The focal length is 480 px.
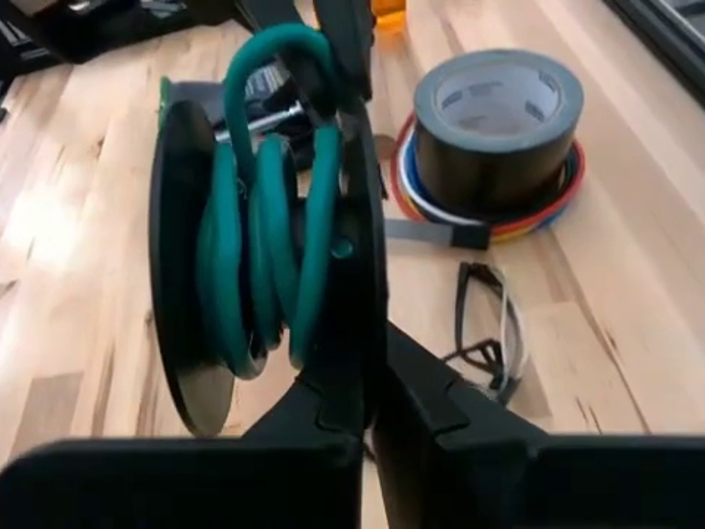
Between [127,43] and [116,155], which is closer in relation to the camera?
[116,155]

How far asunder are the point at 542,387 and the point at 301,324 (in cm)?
23.3

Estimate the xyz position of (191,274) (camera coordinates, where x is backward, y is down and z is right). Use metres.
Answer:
(-0.095, 0.002, -0.033)

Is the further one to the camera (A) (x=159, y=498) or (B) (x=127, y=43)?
(B) (x=127, y=43)

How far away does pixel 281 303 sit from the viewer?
0.097 meters

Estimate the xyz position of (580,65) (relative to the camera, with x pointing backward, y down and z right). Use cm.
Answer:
(-44.2, -17.8, 20.3)

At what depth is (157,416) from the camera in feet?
1.011

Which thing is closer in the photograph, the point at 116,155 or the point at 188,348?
the point at 188,348

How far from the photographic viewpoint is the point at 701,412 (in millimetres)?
265

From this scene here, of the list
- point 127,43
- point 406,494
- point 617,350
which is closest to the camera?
point 406,494

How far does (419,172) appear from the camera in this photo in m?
0.368

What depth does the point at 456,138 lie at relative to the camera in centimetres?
30.5

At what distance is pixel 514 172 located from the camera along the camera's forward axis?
0.312 meters

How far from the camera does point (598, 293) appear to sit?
1.025ft

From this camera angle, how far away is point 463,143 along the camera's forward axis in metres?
0.302

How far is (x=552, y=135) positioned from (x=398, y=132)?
6.21 inches

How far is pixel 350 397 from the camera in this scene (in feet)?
0.223

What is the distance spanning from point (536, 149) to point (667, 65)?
0.221 meters

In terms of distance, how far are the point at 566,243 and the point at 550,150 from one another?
6.8 cm

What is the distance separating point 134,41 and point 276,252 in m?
0.686

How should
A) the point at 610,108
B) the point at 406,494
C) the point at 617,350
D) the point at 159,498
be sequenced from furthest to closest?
the point at 610,108 → the point at 617,350 → the point at 406,494 → the point at 159,498

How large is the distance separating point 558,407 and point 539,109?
20.3 cm

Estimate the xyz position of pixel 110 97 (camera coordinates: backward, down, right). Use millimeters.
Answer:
(-558, -206, -298)
